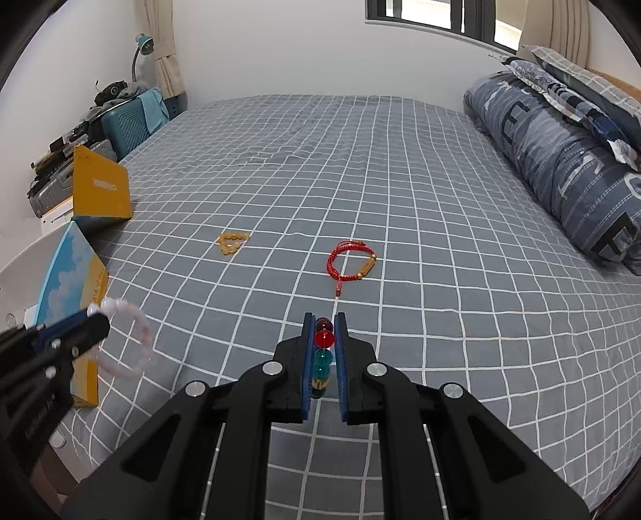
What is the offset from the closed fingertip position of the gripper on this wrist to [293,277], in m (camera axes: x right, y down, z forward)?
(-0.042, -0.017, 0.169)

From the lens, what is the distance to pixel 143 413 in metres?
0.166

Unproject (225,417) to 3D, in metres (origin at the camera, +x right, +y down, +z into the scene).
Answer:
(-0.033, 0.051, 0.064)

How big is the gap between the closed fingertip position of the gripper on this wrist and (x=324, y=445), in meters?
0.128

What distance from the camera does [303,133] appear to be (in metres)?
0.706

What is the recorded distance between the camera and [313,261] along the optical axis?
31.8cm

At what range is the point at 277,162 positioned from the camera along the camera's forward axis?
1.844ft

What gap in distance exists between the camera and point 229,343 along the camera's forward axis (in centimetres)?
23.4

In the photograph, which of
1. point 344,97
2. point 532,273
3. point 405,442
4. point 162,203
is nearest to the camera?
point 405,442

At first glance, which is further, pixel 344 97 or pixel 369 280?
pixel 344 97

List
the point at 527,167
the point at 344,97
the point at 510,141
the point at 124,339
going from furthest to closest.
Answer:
the point at 344,97 > the point at 510,141 > the point at 527,167 > the point at 124,339

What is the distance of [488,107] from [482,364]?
2.891 ft

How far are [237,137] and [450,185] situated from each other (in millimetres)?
668

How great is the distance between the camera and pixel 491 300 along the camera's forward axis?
0.265m

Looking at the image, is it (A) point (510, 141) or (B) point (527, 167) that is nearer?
(B) point (527, 167)

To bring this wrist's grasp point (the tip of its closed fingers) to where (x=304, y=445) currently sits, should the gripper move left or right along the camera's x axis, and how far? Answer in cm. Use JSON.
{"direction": "left", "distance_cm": 2.0}

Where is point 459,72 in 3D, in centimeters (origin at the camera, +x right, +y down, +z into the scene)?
(57.4, -81.6, 71.6)

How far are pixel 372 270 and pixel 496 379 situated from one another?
0.662 feet

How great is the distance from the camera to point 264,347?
0.765ft

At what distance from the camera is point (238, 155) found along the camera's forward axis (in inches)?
24.02

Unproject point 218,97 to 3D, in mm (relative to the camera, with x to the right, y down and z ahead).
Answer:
(-563, -850, 989)

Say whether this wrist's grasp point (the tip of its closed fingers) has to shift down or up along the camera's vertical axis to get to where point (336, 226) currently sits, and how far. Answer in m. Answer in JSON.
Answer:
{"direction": "up", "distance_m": 0.088}

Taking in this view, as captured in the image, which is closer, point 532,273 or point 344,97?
point 532,273

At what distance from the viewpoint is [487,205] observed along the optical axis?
438mm

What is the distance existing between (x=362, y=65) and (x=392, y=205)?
2.739 ft

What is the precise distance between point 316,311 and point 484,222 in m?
0.356

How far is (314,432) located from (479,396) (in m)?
0.165
